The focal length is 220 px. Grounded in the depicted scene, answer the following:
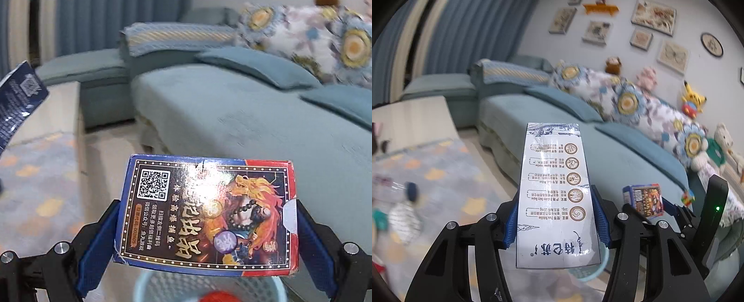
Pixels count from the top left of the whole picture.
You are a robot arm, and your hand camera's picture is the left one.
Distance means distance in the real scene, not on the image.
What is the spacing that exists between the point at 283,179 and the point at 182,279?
46.6 cm

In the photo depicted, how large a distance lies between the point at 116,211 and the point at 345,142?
514 mm

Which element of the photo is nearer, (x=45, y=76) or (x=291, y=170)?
(x=291, y=170)

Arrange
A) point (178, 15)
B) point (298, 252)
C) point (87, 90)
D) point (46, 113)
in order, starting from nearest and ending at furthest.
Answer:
point (298, 252) < point (46, 113) < point (87, 90) < point (178, 15)

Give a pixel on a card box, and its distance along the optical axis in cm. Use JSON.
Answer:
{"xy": [209, 213], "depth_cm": 9.8}

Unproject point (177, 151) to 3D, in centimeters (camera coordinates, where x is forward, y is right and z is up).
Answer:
(72.9, -2.8, 0.0)

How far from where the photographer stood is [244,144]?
1.504ft

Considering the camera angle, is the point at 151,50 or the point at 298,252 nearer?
the point at 298,252

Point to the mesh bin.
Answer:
(265, 298)

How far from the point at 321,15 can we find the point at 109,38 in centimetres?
200.3

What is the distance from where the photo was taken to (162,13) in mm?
2062

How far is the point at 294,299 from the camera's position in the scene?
0.35 meters

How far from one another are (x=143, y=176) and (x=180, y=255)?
0.04m

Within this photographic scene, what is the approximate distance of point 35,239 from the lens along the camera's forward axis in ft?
0.82

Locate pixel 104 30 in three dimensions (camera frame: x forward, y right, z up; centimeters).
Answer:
(192.1, -88.3, 123.3)

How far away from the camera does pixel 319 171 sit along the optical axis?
0.35 metres

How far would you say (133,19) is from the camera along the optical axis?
197.0 cm

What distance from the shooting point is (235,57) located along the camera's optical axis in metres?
0.91

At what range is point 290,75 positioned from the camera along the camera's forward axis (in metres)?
0.73
